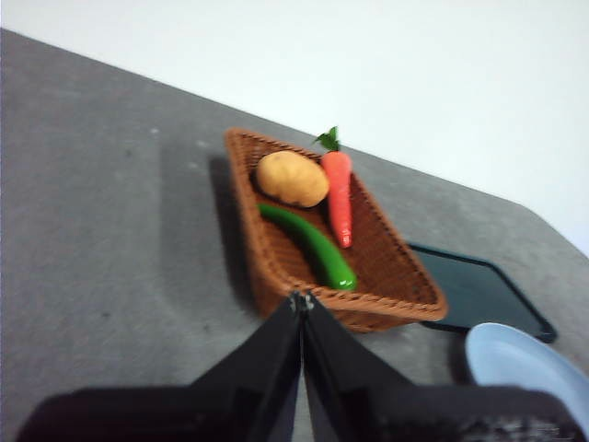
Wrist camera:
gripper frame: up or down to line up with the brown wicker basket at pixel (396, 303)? down
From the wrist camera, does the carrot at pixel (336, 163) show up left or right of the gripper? right
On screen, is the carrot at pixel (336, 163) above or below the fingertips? above
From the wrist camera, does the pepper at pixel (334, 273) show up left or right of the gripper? right
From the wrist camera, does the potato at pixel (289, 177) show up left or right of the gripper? left
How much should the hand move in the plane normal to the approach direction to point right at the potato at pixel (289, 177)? left: 1.5 cm and down: 5.1 cm
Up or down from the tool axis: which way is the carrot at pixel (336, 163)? down
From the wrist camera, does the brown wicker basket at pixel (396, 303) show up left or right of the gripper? right
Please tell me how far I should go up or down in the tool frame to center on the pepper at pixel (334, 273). down: 11.3 cm
